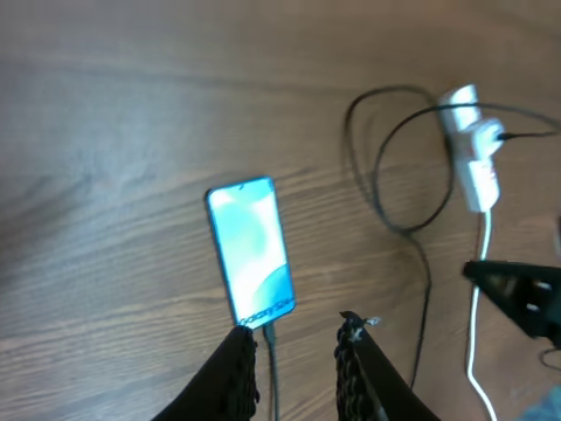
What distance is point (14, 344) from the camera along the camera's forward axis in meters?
0.30

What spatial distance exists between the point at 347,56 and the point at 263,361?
37.6 centimetres

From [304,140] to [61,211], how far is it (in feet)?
0.84

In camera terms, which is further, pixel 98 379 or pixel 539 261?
pixel 539 261

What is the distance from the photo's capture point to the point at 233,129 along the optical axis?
0.39 meters

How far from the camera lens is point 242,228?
39.1 cm

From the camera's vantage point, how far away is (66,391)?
32.0 centimetres

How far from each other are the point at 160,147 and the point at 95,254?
0.11 meters

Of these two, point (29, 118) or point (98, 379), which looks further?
point (98, 379)

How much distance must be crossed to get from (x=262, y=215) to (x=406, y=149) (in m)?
0.26

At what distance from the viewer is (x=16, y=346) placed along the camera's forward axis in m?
0.30

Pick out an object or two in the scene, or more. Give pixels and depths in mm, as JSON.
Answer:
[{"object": "white socket", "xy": [473, 147], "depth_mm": 547}]

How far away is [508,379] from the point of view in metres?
0.78

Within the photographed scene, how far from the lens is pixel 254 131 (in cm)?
40.0

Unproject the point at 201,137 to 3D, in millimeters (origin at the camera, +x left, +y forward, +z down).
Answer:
(76, 369, -71)

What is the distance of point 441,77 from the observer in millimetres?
568

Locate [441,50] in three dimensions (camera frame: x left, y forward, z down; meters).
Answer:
(-0.241, 0.562, -0.239)

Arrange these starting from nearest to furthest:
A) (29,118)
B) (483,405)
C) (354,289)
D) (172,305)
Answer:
(29,118) < (172,305) < (354,289) < (483,405)
